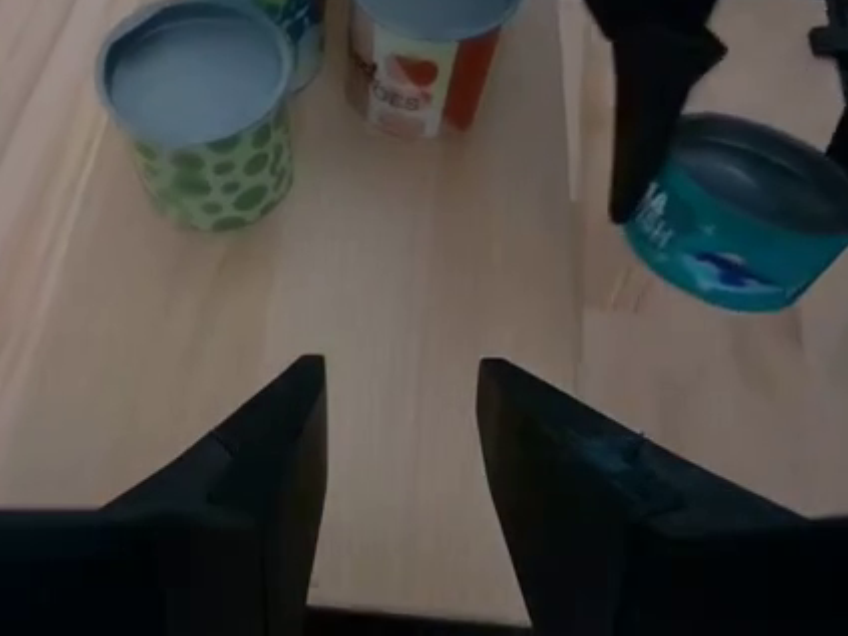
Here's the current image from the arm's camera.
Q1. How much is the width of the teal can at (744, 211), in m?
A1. I'd estimate 0.059 metres.

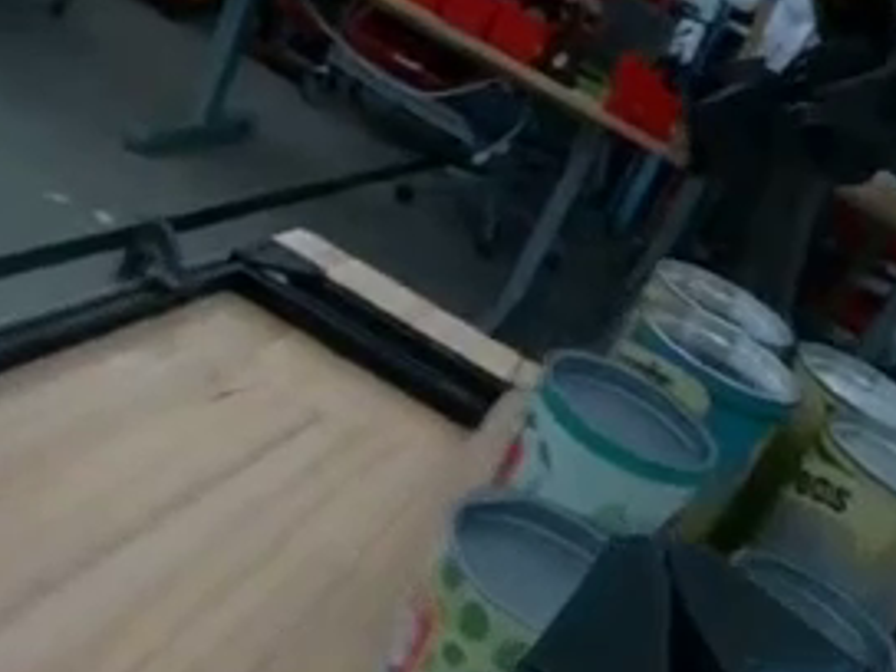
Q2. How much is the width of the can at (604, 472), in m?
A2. I'd estimate 0.059 metres.

